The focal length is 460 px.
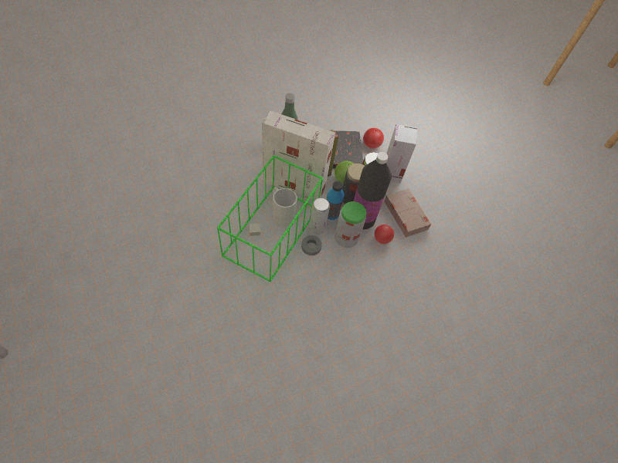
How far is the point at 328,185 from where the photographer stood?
1.591m

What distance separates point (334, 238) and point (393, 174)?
0.324 metres

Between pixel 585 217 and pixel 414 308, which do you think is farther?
pixel 585 217

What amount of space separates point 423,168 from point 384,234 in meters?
0.379

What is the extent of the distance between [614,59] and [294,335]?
191.3 centimetres

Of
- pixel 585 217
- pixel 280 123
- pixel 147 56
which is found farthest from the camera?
pixel 147 56

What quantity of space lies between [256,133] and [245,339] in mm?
783

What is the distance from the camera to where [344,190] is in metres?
1.502

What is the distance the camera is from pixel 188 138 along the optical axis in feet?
5.423

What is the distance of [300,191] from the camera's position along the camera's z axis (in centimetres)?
154.0

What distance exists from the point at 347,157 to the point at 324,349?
695 mm

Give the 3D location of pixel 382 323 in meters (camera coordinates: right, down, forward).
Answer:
(0.213, 0.269, 1.336)

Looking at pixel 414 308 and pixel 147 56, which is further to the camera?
pixel 147 56

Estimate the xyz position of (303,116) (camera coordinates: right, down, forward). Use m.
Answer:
(-0.019, -0.440, 1.758)

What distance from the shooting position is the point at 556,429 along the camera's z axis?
1.218m

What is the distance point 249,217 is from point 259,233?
2.57 inches

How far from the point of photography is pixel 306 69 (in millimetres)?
1906

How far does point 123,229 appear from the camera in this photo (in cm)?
143.3

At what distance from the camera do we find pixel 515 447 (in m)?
1.185

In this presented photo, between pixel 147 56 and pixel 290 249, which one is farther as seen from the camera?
pixel 147 56

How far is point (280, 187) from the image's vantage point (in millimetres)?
1561

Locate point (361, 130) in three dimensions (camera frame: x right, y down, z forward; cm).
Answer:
(20.1, -38.3, 174.3)

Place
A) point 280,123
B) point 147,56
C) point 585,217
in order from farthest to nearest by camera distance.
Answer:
point 147,56
point 585,217
point 280,123
